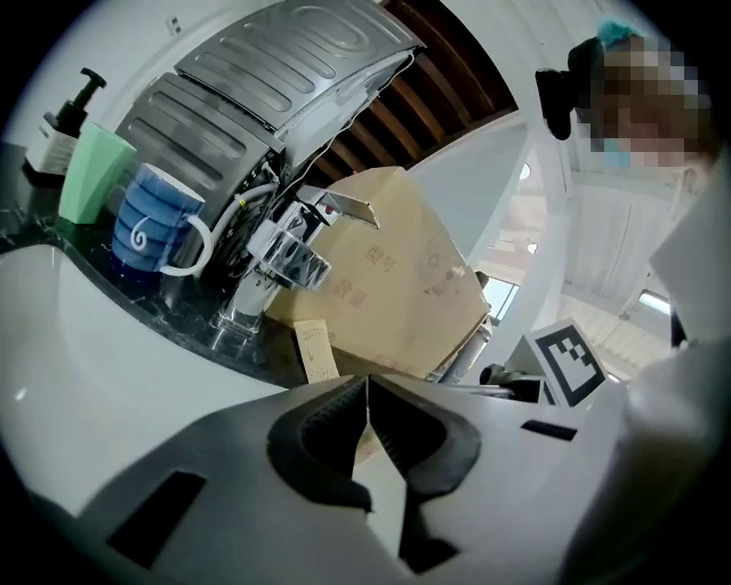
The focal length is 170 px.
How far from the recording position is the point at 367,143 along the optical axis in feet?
4.361

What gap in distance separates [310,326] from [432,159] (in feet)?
6.447

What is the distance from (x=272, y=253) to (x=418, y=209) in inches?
10.23

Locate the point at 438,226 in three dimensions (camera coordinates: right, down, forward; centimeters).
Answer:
(13.0, -11.8, 28.5)

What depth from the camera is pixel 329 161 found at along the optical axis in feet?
5.306

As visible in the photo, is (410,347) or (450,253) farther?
(410,347)

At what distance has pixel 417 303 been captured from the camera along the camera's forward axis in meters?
0.344

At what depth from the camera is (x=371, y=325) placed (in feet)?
1.055

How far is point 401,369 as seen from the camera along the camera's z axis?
17.04 inches

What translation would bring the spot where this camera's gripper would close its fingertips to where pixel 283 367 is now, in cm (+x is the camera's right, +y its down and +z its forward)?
(-9.6, 2.8, 5.8)

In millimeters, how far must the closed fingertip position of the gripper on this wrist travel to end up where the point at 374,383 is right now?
15

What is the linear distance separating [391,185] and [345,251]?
0.122 m

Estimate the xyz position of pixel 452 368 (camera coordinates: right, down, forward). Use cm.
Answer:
(74.8, 65.1, 131.4)

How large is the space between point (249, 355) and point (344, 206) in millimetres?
175

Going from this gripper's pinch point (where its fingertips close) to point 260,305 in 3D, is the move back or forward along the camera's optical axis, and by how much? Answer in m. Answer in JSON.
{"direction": "forward", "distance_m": 0.056}

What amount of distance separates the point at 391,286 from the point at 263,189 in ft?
1.509

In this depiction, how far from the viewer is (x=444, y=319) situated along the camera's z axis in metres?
0.409

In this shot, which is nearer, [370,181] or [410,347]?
[370,181]

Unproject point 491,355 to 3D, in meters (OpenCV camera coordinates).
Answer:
(0.946, 0.476, 1.082)

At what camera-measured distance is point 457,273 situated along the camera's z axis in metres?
0.354

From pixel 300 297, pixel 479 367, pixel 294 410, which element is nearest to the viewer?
pixel 294 410

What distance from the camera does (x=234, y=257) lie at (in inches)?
24.56

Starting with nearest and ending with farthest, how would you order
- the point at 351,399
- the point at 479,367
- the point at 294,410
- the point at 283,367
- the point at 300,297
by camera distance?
the point at 294,410 → the point at 351,399 → the point at 283,367 → the point at 300,297 → the point at 479,367

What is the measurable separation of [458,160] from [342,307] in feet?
5.349

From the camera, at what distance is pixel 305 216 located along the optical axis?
160mm

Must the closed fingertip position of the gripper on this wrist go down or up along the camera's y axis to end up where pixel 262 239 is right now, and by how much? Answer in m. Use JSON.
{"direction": "up", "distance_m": 0.076}

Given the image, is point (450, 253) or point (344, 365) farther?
point (450, 253)
